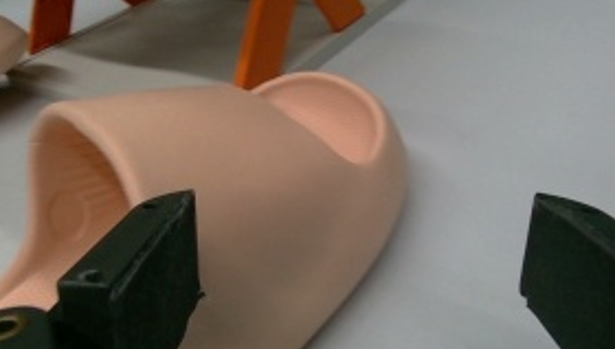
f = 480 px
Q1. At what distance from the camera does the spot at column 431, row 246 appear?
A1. 18.8 centimetres

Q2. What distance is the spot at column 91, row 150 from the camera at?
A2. 17.2 centimetres

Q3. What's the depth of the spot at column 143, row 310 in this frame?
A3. 7.1 centimetres

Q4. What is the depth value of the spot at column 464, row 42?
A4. 32.7 centimetres

